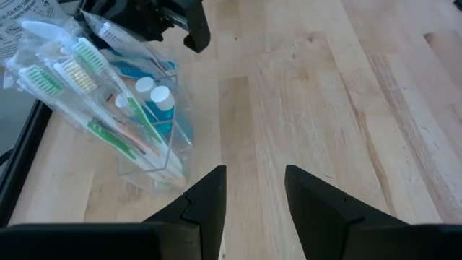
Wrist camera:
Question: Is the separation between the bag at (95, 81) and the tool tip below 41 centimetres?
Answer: yes

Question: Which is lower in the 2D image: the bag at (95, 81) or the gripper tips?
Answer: the gripper tips

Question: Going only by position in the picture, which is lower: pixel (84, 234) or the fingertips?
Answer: pixel (84, 234)

